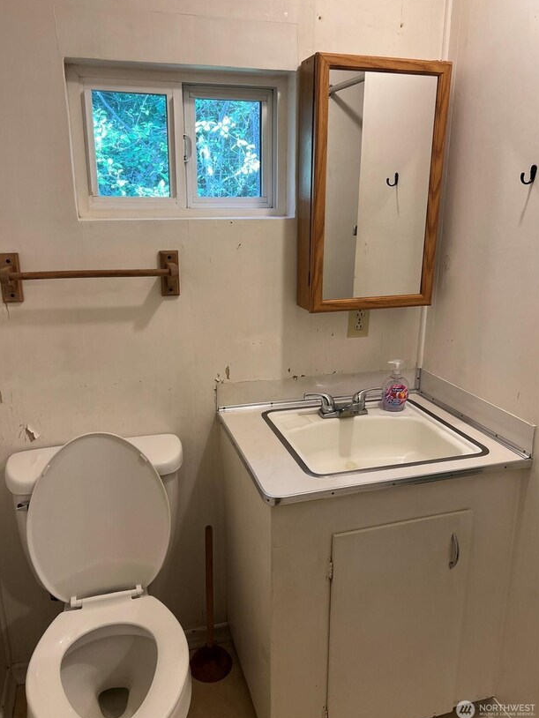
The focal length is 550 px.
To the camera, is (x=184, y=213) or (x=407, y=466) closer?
(x=407, y=466)

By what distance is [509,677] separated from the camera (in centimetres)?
153

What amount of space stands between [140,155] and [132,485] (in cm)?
93

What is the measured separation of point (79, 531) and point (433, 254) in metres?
1.29

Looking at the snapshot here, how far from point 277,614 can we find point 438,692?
593 mm

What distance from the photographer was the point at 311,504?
126 centimetres

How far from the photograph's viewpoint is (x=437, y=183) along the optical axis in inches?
63.2

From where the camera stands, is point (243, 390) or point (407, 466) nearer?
point (407, 466)

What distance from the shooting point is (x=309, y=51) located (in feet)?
4.97

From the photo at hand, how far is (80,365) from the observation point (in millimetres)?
1560

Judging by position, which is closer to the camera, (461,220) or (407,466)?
(407,466)

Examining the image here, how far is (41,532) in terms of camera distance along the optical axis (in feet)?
4.65

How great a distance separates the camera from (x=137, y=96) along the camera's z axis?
153 centimetres

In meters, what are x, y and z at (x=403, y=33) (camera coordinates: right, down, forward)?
(0.38, -0.93, 1.57)

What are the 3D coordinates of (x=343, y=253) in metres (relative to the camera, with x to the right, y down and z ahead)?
(0.22, -0.31, 1.61)

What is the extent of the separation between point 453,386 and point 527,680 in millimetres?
805

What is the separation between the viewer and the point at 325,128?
147 cm

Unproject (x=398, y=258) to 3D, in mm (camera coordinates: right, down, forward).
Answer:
(394, -306, 1676)

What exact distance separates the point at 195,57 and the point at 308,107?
1.06 ft

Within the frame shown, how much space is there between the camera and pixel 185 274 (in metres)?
1.58

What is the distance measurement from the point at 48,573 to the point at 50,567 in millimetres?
16
